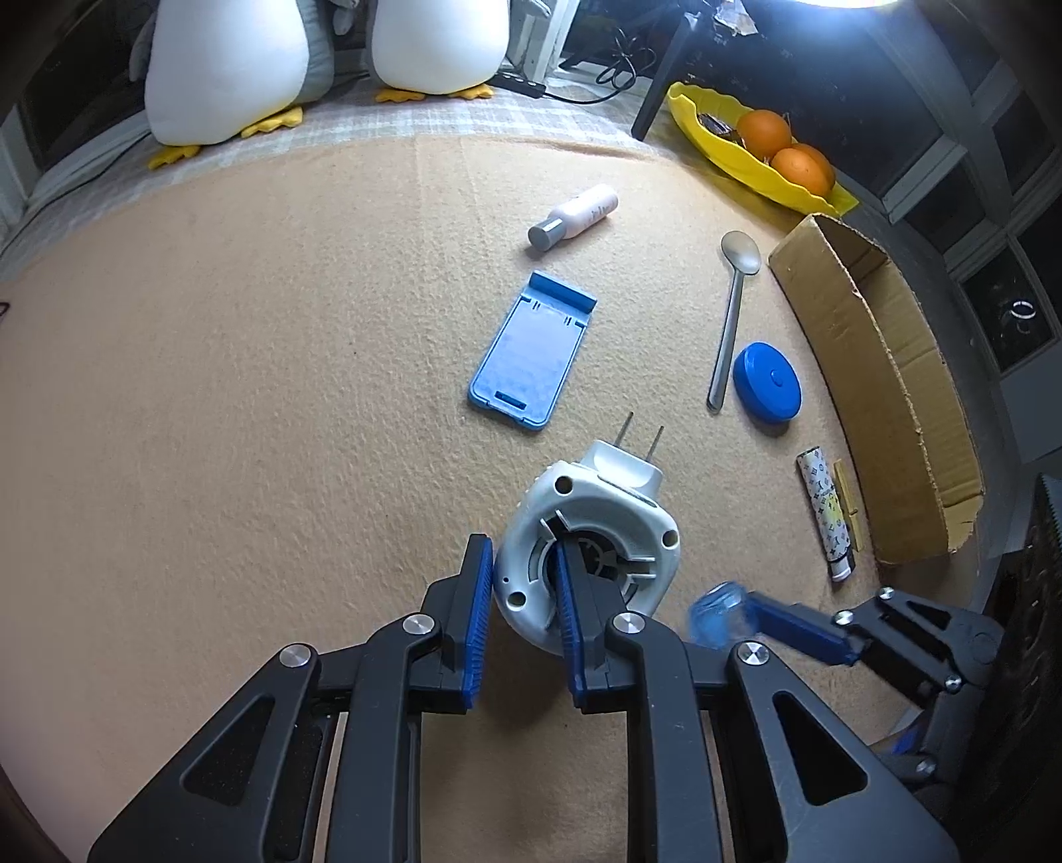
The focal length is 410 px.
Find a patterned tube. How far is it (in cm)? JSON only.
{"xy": [827, 515], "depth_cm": 18.5}
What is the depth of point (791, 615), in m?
0.127
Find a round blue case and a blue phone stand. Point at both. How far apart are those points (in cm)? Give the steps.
Round blue case: at (767, 382), depth ≈ 19.9 cm
Blue phone stand: at (531, 352), depth ≈ 18.0 cm
Offset across the image ≈ 13.4 cm
Depth offset = 19.9 - 18.0 = 1.9 cm
Total distance = √(offset across the image² + depth offset²) = √(13.4² + 1.9²) = 13.5 cm
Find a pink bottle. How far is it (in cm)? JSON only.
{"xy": [578, 216], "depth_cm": 20.3}
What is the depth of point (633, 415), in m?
0.185
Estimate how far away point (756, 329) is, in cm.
23.2
